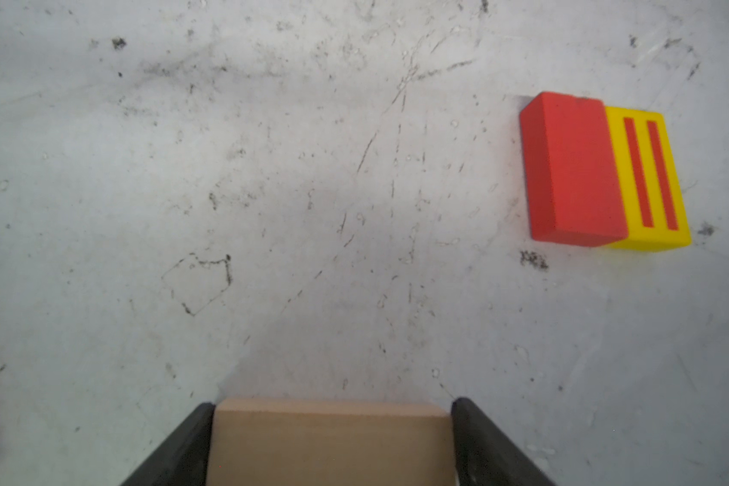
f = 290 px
With the camera held level facing north, which way from centre lies the striped yellow block @ (x=650, y=185), east or west?
east

Relative to the red block @ (x=572, y=183), is a leftward gripper move in the camera view a move away from or toward it?
away from

